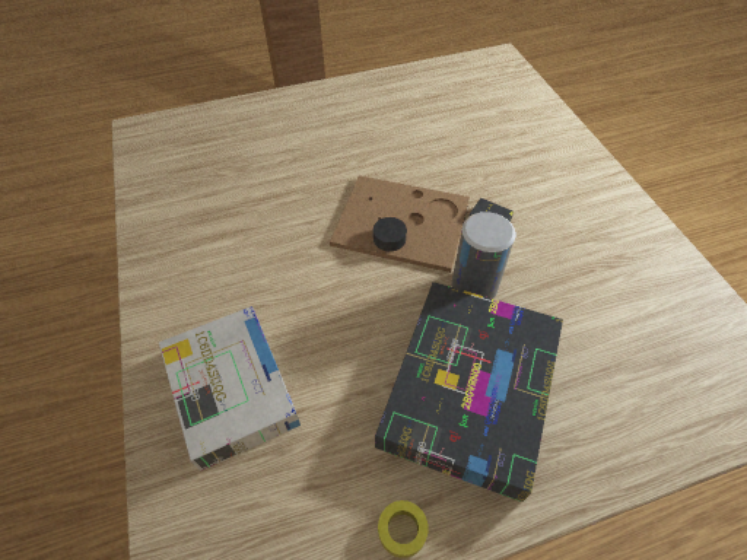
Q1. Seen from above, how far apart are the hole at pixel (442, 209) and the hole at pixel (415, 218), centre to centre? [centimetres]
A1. 4.7 centimeters

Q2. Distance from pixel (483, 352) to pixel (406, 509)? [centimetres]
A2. 20.1 centimeters

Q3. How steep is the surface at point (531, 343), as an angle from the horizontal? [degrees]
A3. 0 deg

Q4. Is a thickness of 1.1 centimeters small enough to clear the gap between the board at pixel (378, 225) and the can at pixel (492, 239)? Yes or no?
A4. no

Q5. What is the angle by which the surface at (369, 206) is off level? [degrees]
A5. 1 deg

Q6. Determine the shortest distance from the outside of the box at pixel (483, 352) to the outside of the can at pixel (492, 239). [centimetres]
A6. 0.9 centimeters

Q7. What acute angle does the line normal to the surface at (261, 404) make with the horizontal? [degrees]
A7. 90 deg

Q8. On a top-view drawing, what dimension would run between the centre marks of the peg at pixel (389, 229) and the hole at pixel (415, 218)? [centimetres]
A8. 5.7 centimeters

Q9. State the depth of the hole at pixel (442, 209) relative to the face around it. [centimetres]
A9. 0.4 centimeters

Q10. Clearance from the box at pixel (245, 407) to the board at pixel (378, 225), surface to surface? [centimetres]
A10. 16.2 centimeters

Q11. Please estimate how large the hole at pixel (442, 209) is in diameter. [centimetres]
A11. 5.0 centimeters

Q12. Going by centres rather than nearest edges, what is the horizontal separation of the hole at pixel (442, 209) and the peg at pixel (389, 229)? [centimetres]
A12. 10.2 centimeters

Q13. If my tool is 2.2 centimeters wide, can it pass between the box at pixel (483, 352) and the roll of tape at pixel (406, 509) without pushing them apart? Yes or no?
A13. yes

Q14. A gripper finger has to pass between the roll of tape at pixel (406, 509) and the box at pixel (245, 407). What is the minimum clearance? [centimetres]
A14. 13.9 centimeters

